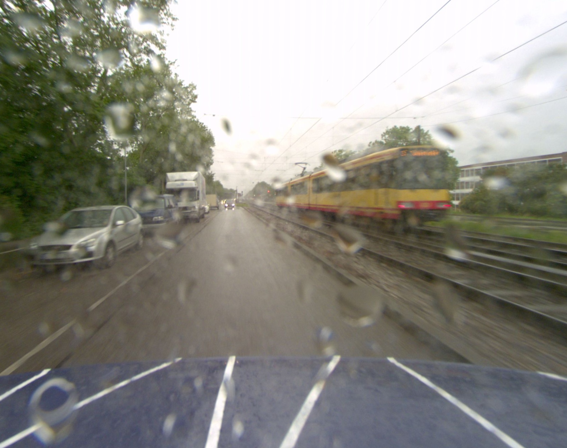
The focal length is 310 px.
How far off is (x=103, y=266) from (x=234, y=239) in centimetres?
648

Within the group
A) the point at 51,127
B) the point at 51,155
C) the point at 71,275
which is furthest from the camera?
the point at 51,127

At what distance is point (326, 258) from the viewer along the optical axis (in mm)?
8397

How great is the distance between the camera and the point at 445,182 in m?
13.6

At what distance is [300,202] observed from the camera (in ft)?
96.7

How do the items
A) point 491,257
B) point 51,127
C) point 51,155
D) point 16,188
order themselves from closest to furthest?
1. point 491,257
2. point 16,188
3. point 51,155
4. point 51,127

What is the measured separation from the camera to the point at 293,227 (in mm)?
18282

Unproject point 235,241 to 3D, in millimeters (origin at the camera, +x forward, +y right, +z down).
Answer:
(12064, -2001, 689)

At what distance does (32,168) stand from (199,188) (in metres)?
11.8

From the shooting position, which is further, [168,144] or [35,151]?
[168,144]

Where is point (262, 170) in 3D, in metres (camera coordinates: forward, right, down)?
(44.18, -3.30, -7.75)

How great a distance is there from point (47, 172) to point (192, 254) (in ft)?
29.6

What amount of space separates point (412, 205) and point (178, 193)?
15.4 meters

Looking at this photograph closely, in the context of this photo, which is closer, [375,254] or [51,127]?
[375,254]

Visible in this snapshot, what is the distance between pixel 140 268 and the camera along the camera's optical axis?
752cm

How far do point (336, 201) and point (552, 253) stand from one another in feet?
33.9

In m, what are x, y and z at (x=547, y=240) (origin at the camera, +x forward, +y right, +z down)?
(11.65, 8.31, 0.46)

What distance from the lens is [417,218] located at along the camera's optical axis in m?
11.7

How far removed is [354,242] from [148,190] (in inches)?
944

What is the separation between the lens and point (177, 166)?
42.7m

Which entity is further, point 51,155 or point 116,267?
point 51,155

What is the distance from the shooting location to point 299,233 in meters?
14.7

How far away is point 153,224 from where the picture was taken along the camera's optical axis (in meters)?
12.6
